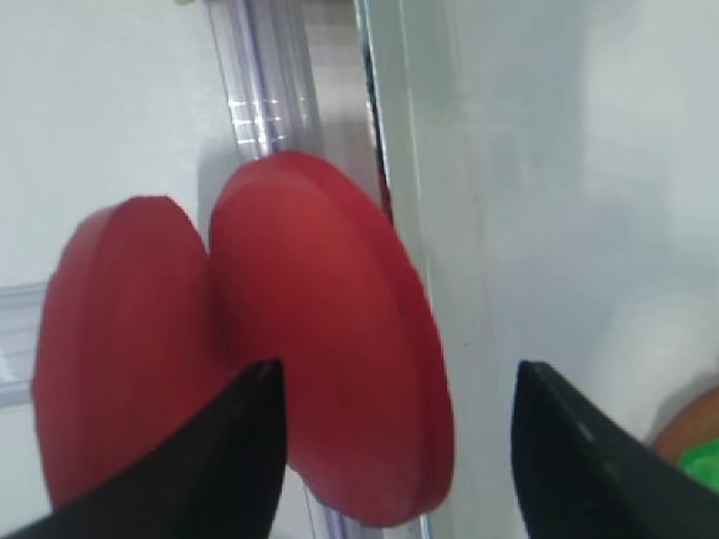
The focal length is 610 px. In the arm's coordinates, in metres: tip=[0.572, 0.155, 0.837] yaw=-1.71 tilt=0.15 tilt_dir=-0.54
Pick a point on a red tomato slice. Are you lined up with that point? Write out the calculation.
Red tomato slice: at (312, 299)
Going straight down, the gripper lands at: (400, 385)
Error right in the picture ≈ -0.016 m
Error up in the picture ≈ 0.021 m
Picture right, in the arm's axes = (cos(yaw), sin(yaw)) = (cos(-1.71), sin(-1.71)) = (-0.139, -0.990)
Picture up, in the arm's axes = (-sin(yaw), cos(yaw)) = (0.990, -0.139)
Move = error right × picture right + error up × picture up = -0.016 × (-0.139, -0.990) + 0.021 × (0.990, -0.139) = (0.023, 0.013) m
Target = tip + move = (0.572, 0.155) + (0.023, 0.013) = (0.595, 0.168) m
Length of the move = √(0.023² + 0.013²) = 0.026 m
Lined up (within 0.02 m)? 0.026 ≥ 0.02, so no
